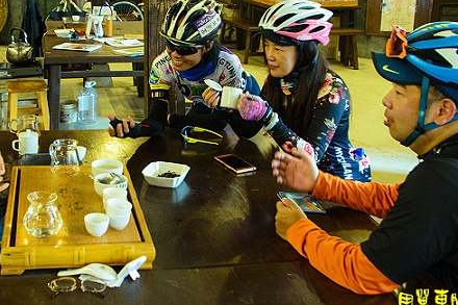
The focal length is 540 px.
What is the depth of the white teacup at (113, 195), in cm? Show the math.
Opposite edges: (102, 198), (126, 198)
True size ≈ 7.2 cm
Size in pixels = 126 - 102 = 24 px
Depth = focal length * true size / size in pixels = 540 * 7.2 / 24 = 162.0 cm
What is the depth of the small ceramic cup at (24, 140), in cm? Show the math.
Opposite edges: (12, 142), (39, 142)
True size ≈ 10.1 cm
Size in pixels = 39 - 12 = 27 px
Depth = focal length * true size / size in pixels = 540 * 10.1 / 27 = 202.0 cm
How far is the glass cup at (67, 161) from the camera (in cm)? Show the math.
Opposite edges: (65, 144), (65, 174)
True size ≈ 10.5 cm
Size in pixels = 174 - 144 = 30 px
Depth = focal length * true size / size in pixels = 540 * 10.5 / 30 = 189.0 cm
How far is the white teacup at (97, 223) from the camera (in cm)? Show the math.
Opposite edges: (84, 224), (109, 224)
True size ≈ 6.6 cm
Size in pixels = 109 - 84 = 25 px
Depth = focal length * true size / size in pixels = 540 * 6.6 / 25 = 142.6 cm
